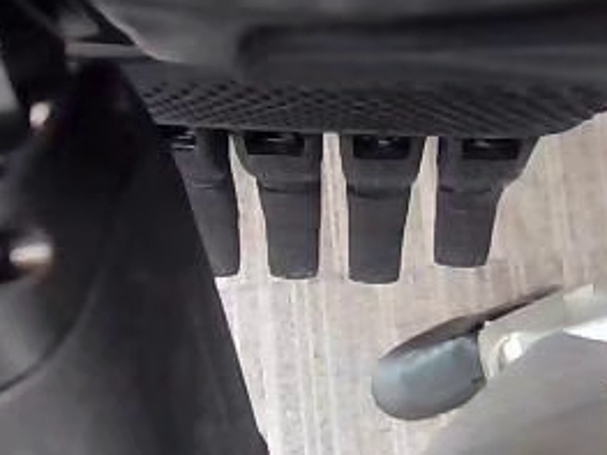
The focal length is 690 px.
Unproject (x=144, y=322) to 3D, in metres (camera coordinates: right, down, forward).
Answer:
(-0.013, 0.008, 0.059)

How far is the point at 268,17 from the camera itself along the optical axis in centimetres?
6.1

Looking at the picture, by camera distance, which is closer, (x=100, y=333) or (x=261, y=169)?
(x=100, y=333)

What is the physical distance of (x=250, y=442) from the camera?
0.246 ft

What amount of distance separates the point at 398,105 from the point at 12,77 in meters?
0.050

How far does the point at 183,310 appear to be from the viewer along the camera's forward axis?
0.210 ft

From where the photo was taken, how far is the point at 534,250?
1.965 ft

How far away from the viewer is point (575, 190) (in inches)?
23.67

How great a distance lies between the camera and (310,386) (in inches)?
24.80

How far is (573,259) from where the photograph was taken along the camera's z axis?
0.593 meters

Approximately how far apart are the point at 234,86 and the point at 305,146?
0.042 meters

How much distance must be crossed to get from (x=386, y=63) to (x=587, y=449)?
0.217 feet

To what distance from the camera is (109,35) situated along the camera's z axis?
0.210 ft

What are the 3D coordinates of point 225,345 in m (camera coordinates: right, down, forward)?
(-0.008, 0.012, 0.073)

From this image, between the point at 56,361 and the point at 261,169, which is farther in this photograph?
the point at 261,169

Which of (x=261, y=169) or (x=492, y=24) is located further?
(x=261, y=169)

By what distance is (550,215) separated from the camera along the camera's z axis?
23.59 inches

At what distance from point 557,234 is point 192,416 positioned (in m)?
0.583

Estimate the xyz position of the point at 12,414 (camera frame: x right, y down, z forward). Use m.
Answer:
(-0.020, 0.013, 0.050)
